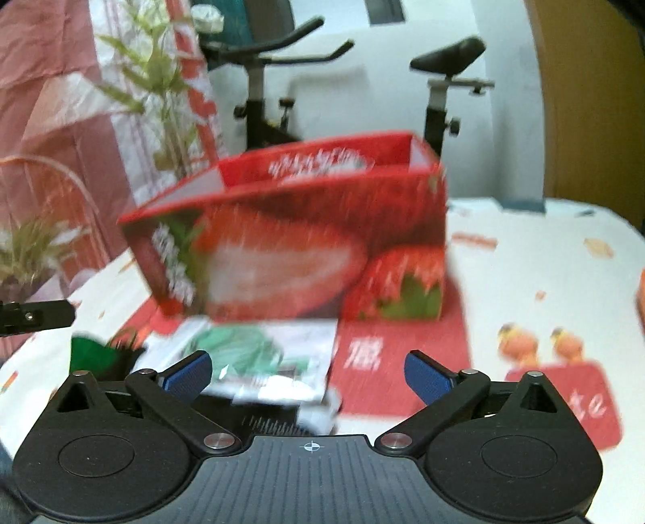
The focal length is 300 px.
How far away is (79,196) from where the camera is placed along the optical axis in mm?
460

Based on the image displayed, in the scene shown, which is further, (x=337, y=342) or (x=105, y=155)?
(x=105, y=155)

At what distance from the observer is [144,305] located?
0.369 meters

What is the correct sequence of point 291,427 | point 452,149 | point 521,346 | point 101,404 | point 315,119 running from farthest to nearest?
point 315,119 → point 452,149 → point 521,346 → point 291,427 → point 101,404

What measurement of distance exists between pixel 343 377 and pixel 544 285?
225 mm

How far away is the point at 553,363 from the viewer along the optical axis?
0.165 metres

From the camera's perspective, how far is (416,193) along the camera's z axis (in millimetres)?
184

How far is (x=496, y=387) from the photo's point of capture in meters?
0.077

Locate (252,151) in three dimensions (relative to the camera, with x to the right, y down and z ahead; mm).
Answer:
(-198, -462, 985)

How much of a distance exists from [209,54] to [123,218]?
82.9 cm

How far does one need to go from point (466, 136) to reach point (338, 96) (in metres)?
0.528

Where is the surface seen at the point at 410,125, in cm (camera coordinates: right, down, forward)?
(39.4, -60.1, 100.2)

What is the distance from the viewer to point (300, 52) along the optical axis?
0.967 metres

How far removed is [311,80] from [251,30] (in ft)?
1.726

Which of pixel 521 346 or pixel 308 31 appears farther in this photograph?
pixel 308 31

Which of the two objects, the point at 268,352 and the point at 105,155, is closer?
the point at 268,352

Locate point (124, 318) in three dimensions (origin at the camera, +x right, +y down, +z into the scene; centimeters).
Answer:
(-24.7, 4.9, 35.0)

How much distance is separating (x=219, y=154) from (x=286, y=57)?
579 mm

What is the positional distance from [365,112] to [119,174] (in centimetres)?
91.2

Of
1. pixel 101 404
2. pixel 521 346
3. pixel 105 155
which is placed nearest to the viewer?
pixel 101 404

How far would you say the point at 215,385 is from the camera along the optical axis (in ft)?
0.640

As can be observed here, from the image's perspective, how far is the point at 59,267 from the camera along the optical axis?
43.1 centimetres

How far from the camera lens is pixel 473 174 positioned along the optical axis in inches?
40.26
